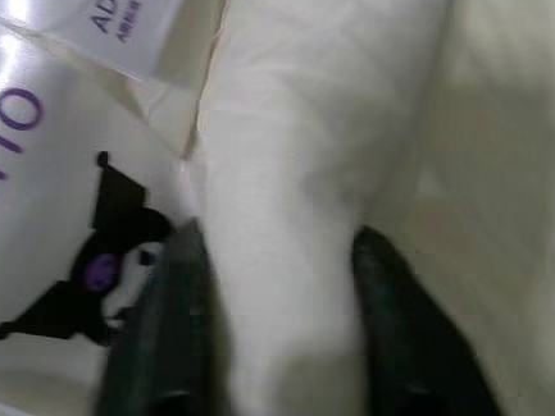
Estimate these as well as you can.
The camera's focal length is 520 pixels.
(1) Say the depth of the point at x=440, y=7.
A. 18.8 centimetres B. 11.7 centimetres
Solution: B
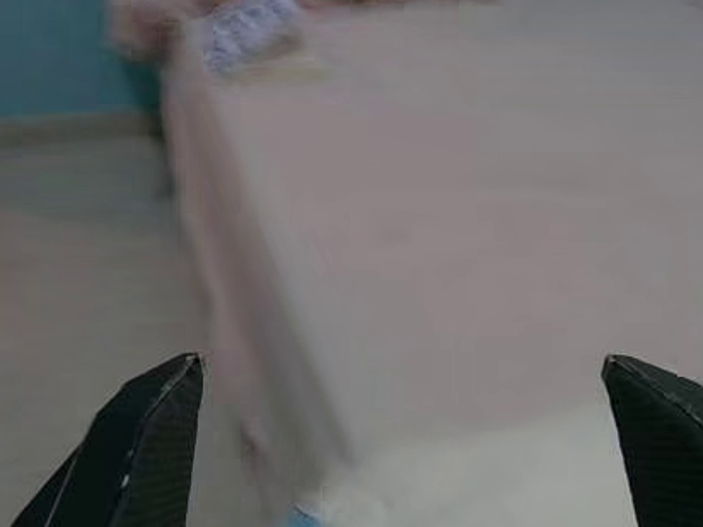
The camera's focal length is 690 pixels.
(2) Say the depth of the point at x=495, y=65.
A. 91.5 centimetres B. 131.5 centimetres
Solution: A
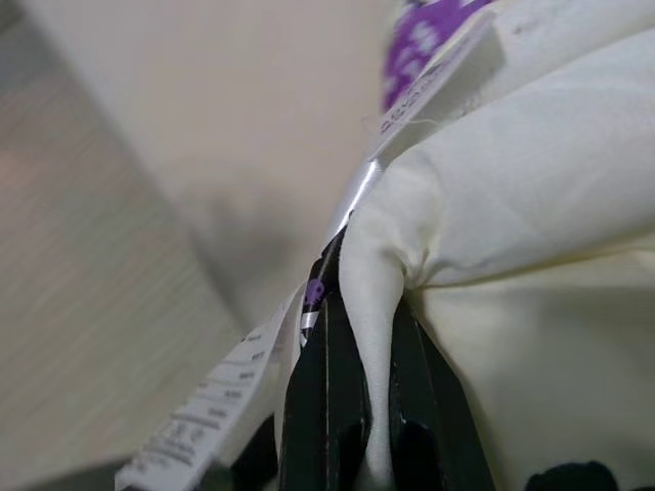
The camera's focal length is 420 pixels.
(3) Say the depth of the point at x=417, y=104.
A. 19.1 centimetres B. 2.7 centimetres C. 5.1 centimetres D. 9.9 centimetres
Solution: D
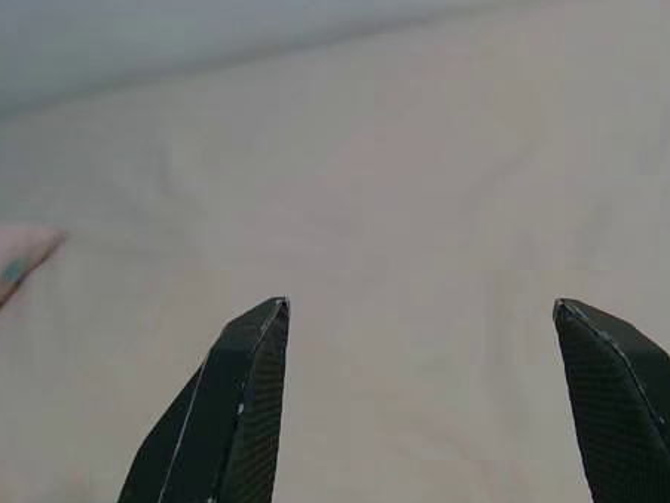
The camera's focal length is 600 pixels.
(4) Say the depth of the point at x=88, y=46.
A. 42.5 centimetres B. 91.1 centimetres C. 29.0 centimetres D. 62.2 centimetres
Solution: B
